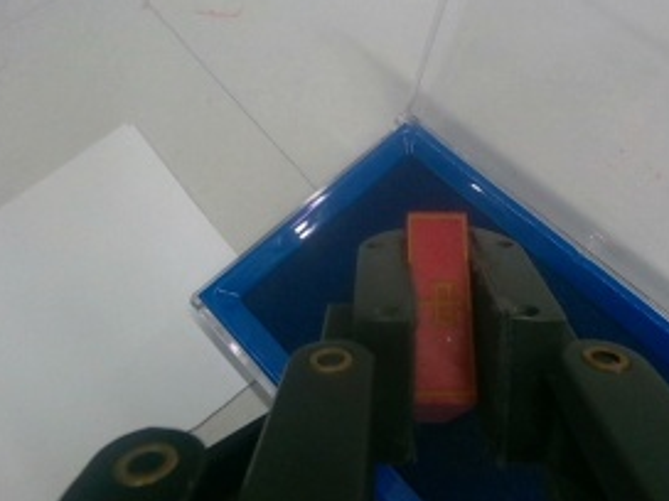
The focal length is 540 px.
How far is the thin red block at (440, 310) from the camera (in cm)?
9.7
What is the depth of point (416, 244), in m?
0.097
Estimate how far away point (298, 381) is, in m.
0.066
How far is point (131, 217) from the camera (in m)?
0.177
